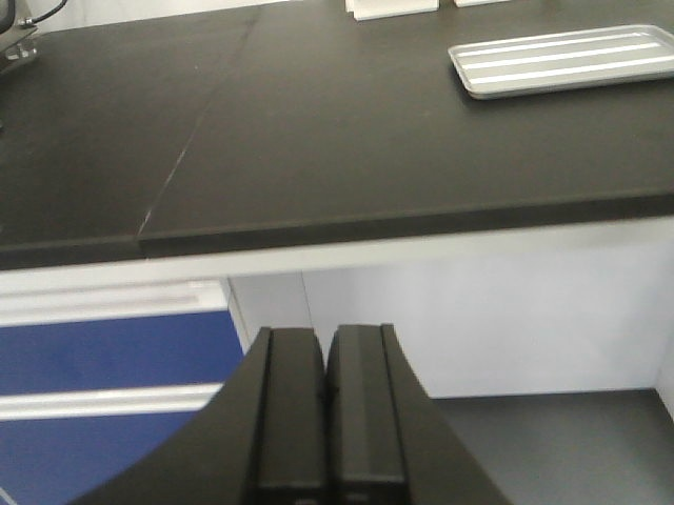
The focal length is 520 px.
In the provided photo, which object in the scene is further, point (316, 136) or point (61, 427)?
point (61, 427)

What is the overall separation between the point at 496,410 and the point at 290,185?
868 millimetres

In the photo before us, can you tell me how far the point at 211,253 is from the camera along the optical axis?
1.349 ft

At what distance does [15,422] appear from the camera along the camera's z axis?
0.606m

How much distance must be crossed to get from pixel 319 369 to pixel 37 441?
0.665m

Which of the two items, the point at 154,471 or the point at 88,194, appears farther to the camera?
the point at 88,194

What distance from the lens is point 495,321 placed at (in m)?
0.983

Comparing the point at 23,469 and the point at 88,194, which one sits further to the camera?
the point at 23,469

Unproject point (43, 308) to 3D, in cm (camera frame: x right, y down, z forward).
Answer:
(-26.9, 7.3, 49.1)

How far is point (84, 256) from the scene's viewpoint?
1.372 ft

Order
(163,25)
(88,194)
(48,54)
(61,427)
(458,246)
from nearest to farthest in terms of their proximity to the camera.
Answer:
1. (458,246)
2. (88,194)
3. (61,427)
4. (48,54)
5. (163,25)

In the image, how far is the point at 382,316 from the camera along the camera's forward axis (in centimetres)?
98.9

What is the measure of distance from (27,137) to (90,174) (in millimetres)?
152

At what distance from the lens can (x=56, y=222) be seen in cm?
43.0

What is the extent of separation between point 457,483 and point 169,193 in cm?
40.9

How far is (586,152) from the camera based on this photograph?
41.3 centimetres

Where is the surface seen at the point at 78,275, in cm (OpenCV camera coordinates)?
(-20.9, 3.7, 43.5)

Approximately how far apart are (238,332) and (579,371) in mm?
839

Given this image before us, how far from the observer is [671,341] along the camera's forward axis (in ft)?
3.266

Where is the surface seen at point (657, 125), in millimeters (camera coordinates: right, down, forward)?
(275, -89, 433)

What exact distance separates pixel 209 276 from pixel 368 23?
0.526 meters

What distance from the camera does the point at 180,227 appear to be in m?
0.402

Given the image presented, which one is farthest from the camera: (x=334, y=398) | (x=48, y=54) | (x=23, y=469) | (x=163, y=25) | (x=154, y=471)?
(x=163, y=25)
